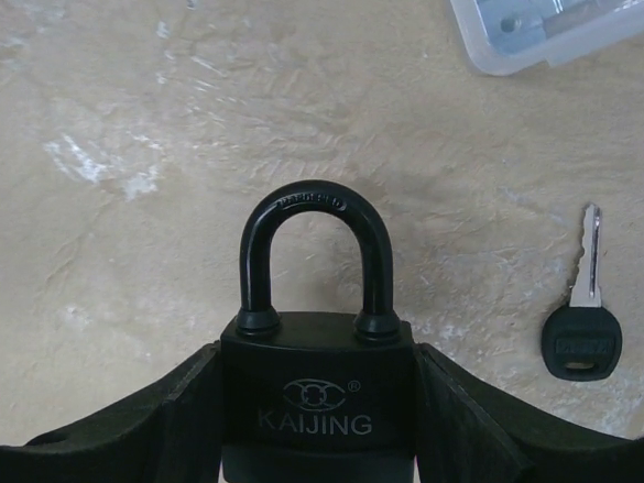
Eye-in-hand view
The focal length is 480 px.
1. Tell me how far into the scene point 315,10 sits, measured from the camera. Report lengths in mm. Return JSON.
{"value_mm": 162}
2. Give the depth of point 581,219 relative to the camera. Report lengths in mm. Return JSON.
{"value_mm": 166}
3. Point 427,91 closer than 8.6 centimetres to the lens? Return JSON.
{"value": false}
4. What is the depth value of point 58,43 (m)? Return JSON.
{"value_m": 0.174}
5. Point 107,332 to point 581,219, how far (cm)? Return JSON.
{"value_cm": 18.6}
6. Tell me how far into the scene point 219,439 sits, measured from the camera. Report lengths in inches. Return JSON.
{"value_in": 5.3}
